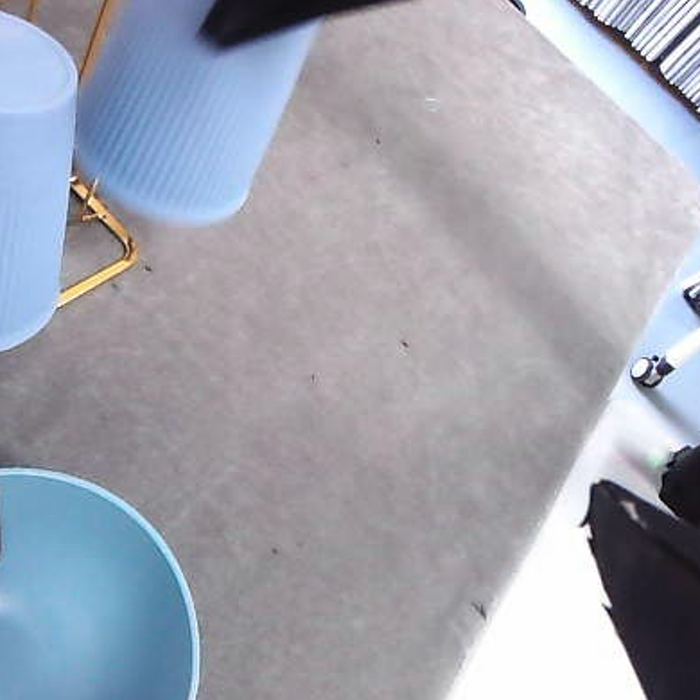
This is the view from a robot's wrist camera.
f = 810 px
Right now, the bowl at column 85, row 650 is 21 cm from the gripper tips.
